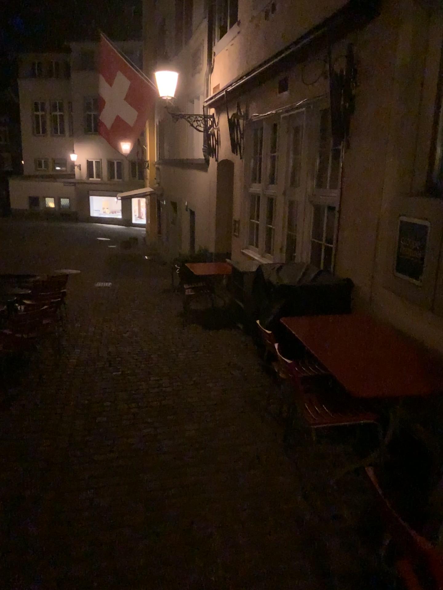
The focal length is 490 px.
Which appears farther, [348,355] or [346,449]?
[346,449]

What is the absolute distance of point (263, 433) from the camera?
3557 millimetres

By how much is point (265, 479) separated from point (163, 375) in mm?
2098

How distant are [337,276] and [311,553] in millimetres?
2997

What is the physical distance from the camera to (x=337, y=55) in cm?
454

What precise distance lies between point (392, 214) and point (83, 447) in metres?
2.80

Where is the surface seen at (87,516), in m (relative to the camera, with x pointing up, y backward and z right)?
(-1.20, -2.59, -0.70)

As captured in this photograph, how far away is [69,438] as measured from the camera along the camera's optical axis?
349 cm

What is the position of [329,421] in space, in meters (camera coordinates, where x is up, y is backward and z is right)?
(-0.74, -2.72, 0.60)

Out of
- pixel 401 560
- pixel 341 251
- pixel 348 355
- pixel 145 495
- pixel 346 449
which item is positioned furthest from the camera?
pixel 341 251

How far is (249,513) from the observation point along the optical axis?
257 centimetres

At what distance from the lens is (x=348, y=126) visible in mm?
4461

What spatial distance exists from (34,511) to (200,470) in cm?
96

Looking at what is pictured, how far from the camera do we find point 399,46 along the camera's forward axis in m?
3.59

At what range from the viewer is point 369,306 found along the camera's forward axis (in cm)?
425

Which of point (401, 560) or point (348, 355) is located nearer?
point (401, 560)

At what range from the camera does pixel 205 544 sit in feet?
7.69

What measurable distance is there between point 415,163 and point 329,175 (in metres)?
1.47

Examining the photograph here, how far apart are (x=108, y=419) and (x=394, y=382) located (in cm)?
219

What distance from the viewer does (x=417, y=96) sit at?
11.2 feet

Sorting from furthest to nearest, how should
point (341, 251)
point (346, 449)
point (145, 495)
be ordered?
point (341, 251), point (346, 449), point (145, 495)

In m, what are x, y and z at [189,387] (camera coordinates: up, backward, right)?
(-0.91, -4.52, -0.29)
